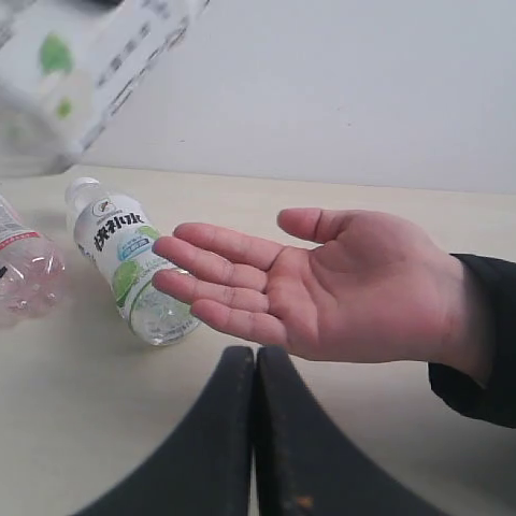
After turning the image 90 degrees counterclockwise, is the pink bottle at 12,264 above or below the green-lime bottle at 130,269? Answer in JSON.
=> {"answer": "below"}
To line up the gripper with the pink bottle at 12,264, which way, left or right, should the gripper be moved in the camera's view? Answer in JSON.
=> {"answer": "left"}
With the camera's leftward direction counted as positive, is the sideways correction the gripper needs to line up with the green-lime bottle at 130,269 positive or negative? Answer in JSON.
=> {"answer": "positive"}
